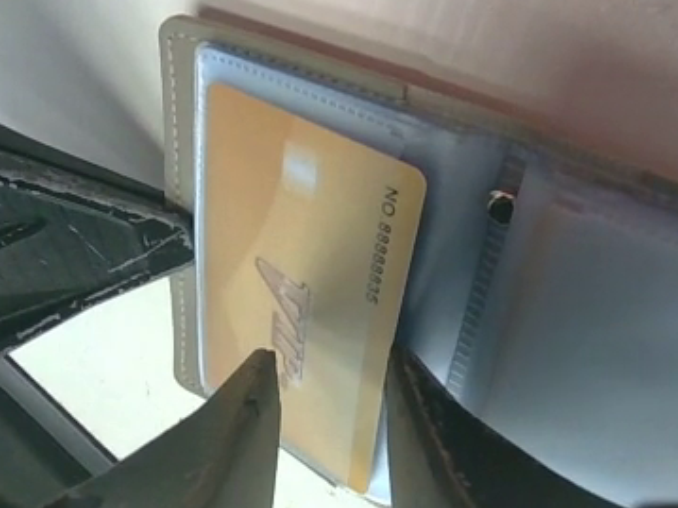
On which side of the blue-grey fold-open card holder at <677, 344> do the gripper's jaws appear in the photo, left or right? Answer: Left
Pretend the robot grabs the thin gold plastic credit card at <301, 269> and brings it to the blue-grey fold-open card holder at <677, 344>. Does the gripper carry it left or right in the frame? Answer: Right
